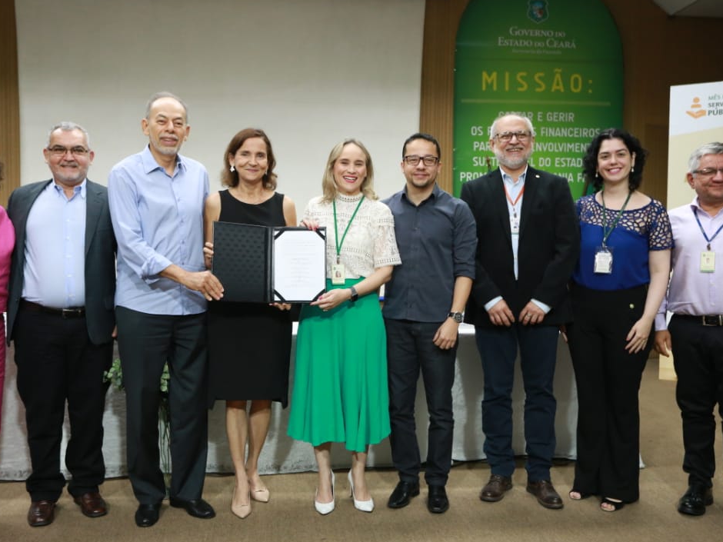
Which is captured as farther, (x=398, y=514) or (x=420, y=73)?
(x=420, y=73)

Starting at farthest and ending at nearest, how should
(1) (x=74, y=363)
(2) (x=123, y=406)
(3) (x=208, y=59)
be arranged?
(3) (x=208, y=59) → (2) (x=123, y=406) → (1) (x=74, y=363)

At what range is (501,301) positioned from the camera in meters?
2.83

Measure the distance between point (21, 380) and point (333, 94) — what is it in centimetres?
443

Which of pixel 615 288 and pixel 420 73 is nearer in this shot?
pixel 615 288

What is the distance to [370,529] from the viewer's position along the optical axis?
2.60 m

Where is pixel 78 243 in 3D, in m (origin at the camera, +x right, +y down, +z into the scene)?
(-1.18, -0.11, 2.59)

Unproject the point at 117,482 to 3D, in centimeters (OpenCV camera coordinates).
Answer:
(-122, 106, 310)

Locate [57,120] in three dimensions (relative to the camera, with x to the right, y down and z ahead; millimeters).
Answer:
(-2898, -1435, 5960)

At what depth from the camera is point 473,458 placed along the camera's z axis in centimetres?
344

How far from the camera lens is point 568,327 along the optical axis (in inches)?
115

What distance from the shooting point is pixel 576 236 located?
281 cm

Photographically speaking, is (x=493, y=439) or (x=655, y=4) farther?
(x=655, y=4)

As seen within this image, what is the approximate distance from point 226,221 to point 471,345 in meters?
1.52

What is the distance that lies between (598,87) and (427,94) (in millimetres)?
1923

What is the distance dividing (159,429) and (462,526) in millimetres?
1454

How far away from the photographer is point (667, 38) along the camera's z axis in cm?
694

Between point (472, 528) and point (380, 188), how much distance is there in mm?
4252

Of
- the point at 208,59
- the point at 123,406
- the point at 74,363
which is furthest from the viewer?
the point at 208,59

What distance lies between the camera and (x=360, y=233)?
2667 millimetres

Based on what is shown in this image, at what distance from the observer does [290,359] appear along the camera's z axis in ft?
10.0

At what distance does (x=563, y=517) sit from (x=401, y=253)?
4.44ft

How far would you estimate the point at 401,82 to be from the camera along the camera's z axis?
20.7ft
